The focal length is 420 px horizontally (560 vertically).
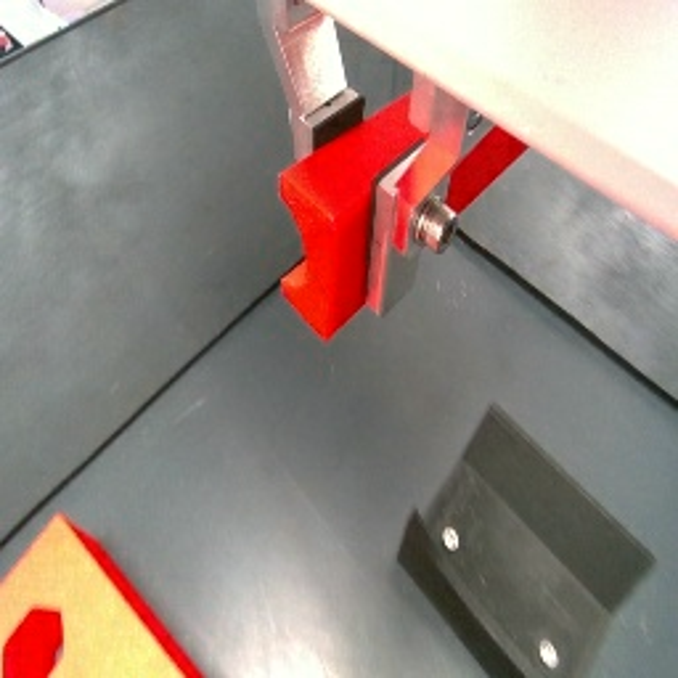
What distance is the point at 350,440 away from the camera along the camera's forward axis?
1.102ft

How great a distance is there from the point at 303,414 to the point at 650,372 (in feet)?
0.945

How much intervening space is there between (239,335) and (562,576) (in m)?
0.292

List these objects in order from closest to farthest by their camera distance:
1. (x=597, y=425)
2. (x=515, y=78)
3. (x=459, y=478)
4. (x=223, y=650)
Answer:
(x=515, y=78)
(x=223, y=650)
(x=459, y=478)
(x=597, y=425)

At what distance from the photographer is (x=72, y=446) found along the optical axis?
1.067 feet

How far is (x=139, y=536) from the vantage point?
0.310 metres

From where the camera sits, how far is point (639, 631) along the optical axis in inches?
10.66

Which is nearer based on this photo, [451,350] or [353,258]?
[353,258]

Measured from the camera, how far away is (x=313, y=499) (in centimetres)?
31.7

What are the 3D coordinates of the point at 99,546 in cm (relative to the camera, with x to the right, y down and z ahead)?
(-16.8, 11.2, 29.8)

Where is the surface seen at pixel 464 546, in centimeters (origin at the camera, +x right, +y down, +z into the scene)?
(9.4, 10.8, 29.1)

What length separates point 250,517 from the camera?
312mm

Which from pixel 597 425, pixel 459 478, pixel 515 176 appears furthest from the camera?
pixel 515 176

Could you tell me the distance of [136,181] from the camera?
1.098 ft

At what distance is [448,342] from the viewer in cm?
37.2

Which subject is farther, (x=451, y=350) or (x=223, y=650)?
(x=451, y=350)

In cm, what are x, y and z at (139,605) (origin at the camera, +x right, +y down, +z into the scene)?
(-12.5, 12.8, 26.7)

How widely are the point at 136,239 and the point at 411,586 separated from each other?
292mm

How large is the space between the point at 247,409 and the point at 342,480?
0.093m

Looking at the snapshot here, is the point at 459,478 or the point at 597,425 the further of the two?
the point at 597,425

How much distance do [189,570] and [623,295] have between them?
38.5 centimetres

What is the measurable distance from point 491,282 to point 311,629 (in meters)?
0.281

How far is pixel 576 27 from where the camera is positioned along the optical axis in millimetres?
65
